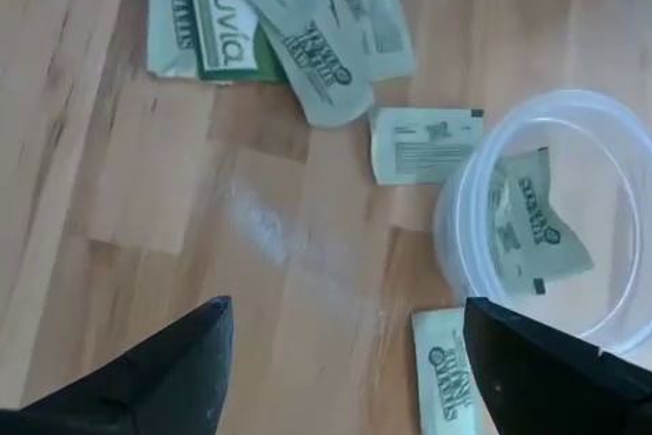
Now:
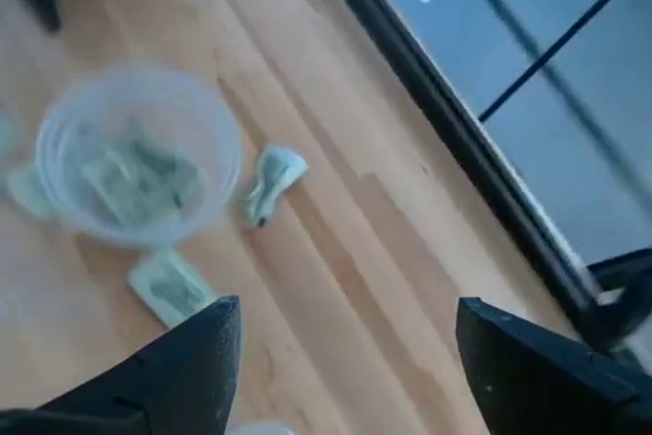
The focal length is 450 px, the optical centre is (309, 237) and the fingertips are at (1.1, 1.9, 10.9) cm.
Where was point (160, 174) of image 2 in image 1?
[536, 238]
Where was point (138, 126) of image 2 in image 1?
[547, 161]
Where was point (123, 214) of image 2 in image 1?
[480, 245]
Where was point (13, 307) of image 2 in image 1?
[290, 260]
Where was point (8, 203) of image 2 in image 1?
[359, 137]
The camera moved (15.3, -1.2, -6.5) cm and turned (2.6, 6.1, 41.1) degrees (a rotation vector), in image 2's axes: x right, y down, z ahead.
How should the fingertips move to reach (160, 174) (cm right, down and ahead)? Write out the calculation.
In image 1: (536, 238)
Lens distortion: small
Without the rotation = (536, 238) rotated by (-2.6, -6.1, -41.1) degrees = (436, 130)
Disparity in x = 436 - 160 = 276 px
Pixels from centre = 436 - 309 = 127 px
Depth = (focal length · move right - pixels from centre · move ahead) / disparity = (450 · 15.3 - 127 · (-6.5)) / 276 = (6885 - (-825.5)) / 276 = 7710.5 / 276 = 27.9 cm
Right of the camera = (x - centre x) · depth / focal length = (160 - 309) · 27.9 / 450 = -9.2 cm
Down from the camera = (y - centre y) · depth / focal length = (174 - 237) · 27.9 / 450 = -3.9 cm
From the fingertips = (right, down, depth) - fingertips = (-9.2, -3.9, 27.9) - (1.1, 1.9, 10.9) = (-10.3, -5.8, 17.0) cm
Between the fingers? no
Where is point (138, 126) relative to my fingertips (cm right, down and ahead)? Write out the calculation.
In image 1: (547, 161)
Lens distortion: small
Without the rotation = (547, 161) rotated by (-2.6, -6.1, -41.1) degrees = (396, 68)
Disparity in x = 396 - 138 = 258 px
Pixels from centre = 396 - 309 = 87 px
Depth = (focal length · move right - pixels from centre · move ahead) / disparity = (450 · 15.3 - 87 · (-6.5)) / 258 = (6885 - (-565.5)) / 258 = 7450.5 / 258 = 28.9 cm
Right of the camera = (x - centre x) · depth / focal length = (138 - 309) · 28.9 / 450 = -11.0 cm
Down from the camera = (y - centre y) · depth / focal length = (126 - 237) · 28.9 / 450 = -7.1 cm
From the fingertips = (right, down, depth) - fingertips = (-11.0, -7.1, 28.9) - (1.1, 1.9, 10.9) = (-12.1, -9.0, 18.0) cm
Between the fingers? no
